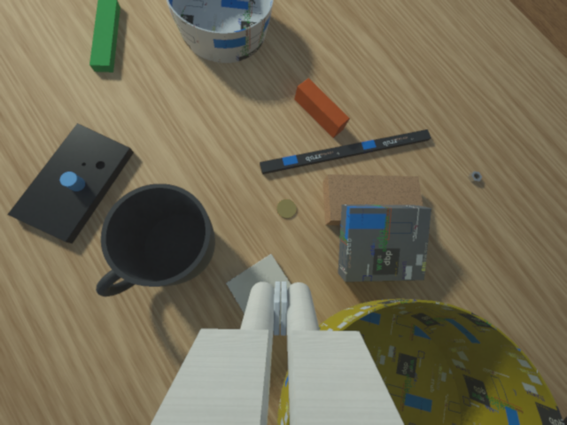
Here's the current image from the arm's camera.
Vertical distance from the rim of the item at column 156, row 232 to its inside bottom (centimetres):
8
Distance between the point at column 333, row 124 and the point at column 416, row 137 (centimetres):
12
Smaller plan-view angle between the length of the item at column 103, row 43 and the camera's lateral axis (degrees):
87
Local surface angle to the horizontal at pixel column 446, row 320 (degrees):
84
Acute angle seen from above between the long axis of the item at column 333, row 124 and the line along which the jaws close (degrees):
46
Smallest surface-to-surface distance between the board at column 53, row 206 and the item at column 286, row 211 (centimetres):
18
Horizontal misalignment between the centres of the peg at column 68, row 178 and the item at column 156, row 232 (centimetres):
12
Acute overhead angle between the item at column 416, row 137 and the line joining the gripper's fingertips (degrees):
16
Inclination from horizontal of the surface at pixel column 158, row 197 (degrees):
89
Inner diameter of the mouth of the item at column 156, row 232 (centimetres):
8
